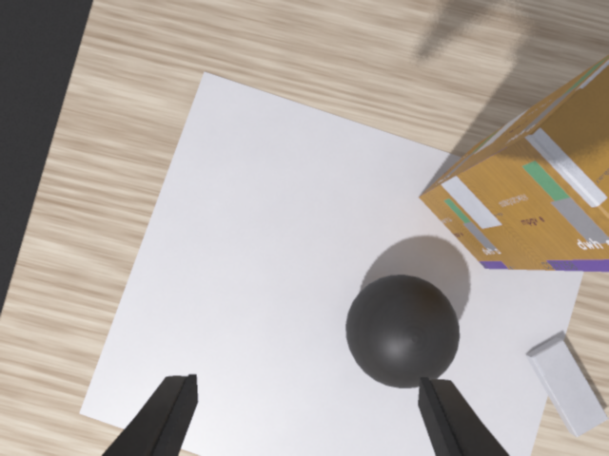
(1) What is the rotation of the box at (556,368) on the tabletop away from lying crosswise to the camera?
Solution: 61°
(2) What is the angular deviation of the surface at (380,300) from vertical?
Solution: 40°
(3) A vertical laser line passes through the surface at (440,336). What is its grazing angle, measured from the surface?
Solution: 65°
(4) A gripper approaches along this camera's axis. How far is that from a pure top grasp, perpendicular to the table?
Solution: 4°
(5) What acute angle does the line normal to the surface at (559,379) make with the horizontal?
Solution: 90°
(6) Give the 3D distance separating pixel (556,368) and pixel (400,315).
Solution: 14 cm
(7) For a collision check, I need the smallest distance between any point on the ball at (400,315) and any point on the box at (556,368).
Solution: 7 cm
